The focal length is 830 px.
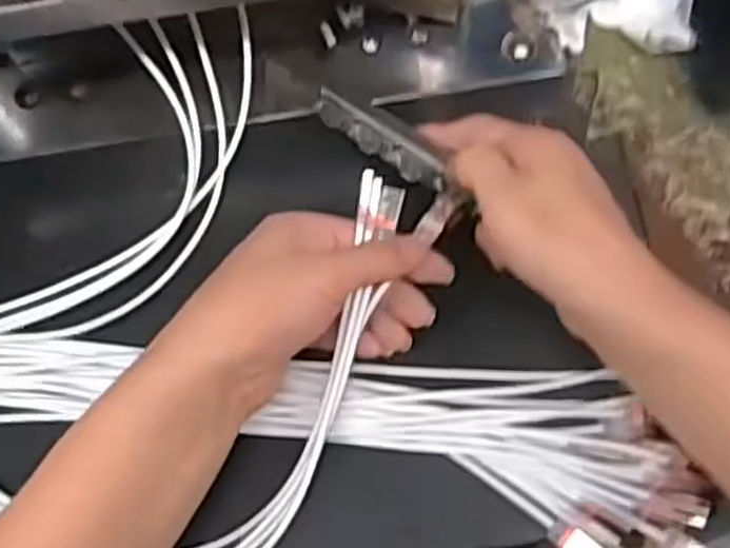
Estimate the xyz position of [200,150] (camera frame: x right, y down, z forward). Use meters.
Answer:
(-0.093, -0.070, 0.470)

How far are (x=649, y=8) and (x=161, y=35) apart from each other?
282 millimetres

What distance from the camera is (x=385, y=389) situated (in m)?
0.421

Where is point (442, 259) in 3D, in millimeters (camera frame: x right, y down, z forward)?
(40, -7, 424)

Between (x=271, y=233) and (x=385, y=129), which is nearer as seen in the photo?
(x=271, y=233)

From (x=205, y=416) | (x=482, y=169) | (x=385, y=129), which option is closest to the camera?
(x=205, y=416)

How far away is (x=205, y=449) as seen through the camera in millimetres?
363

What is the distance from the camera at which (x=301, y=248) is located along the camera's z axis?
388 millimetres

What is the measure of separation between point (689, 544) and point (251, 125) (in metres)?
0.320

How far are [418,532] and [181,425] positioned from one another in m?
0.168

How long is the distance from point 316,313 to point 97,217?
288 mm

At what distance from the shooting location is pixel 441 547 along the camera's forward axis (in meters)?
0.456

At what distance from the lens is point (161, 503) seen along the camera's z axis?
0.353 meters

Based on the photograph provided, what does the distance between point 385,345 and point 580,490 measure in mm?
119

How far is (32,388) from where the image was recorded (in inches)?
17.10

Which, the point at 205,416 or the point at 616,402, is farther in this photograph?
the point at 616,402

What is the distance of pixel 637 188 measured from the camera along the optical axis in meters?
0.459

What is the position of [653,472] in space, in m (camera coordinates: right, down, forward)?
(0.140, 0.097, 0.397)

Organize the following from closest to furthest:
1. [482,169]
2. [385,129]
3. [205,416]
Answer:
1. [205,416]
2. [482,169]
3. [385,129]

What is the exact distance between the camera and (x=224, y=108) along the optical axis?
1.556 ft

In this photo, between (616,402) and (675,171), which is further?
(675,171)

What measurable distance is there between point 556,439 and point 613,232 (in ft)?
0.364

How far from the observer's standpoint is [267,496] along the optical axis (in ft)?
1.356
